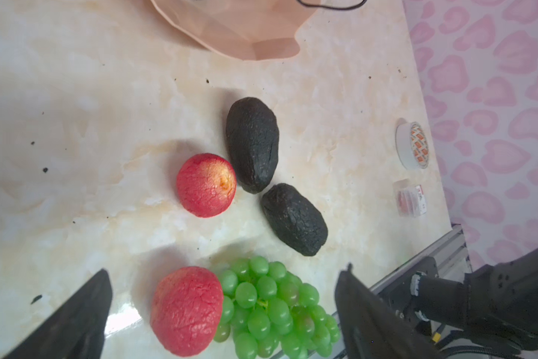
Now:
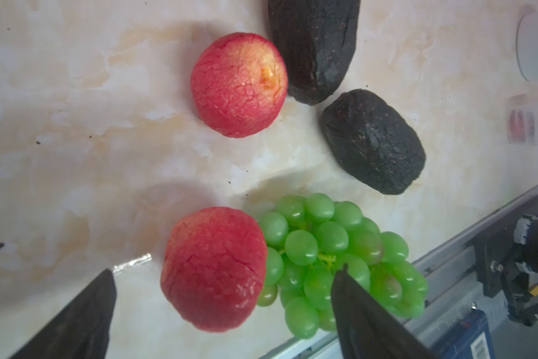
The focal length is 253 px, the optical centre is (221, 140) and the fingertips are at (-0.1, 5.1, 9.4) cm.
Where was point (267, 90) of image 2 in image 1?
[224, 190]
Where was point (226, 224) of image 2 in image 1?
[197, 277]
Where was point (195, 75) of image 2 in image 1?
[180, 178]
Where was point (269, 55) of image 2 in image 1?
[225, 169]
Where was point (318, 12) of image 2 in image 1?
[254, 142]
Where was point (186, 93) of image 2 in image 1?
[171, 185]
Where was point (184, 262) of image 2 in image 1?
[170, 303]
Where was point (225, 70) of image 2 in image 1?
[199, 178]
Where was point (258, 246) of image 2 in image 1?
[217, 292]
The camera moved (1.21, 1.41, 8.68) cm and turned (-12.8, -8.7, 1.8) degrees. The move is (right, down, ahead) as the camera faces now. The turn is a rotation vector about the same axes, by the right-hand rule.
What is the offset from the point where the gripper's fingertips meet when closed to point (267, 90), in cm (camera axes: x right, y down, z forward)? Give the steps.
In image 1: (224, 190)
Lens distortion: small, but non-square pixels can throw off triangulation
Depth by eye ≈ 12.5 cm
Right of the camera = (x - centre x) × depth / focal length = (267 - 221) × 12.5 / 253 = 2.3 cm
Down from the camera = (y - centre y) × depth / focal length = (90 - 140) × 12.5 / 253 = -2.5 cm
From the fingertips = (right, down, depth) - fingertips = (2.3, -2.5, 12.5) - (-0.1, 5.1, 9.4) = (2.4, -7.6, 3.1) cm
Between the fingers? no
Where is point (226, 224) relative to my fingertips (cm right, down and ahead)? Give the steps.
In image 1: (197, 277)
Lens distortion: small
Corrected for the turn = (197, 277) rotated by (12.8, 8.7, -1.8) degrees = (239, 211)
Disparity in x = 239 - 226 = 13 px
Pixels from centre = 239 - 221 = 18 px
Depth = (focal length × move right - pixels from centre × move ahead) / disparity = (253 × 1.21 - 18 × 8.68) / 13 = (306.13 - 156.24) / 13 = 149.89 / 13 = 11.5 cm
Right of the camera ≈ 0.2 cm
Down from the camera ≈ 3.6 cm
From the fingertips = (right, down, depth) - fingertips = (0.2, 3.6, 11.5) - (-0.1, 5.1, 9.4) = (0.3, -1.5, 2.1) cm
Between the fingers? no
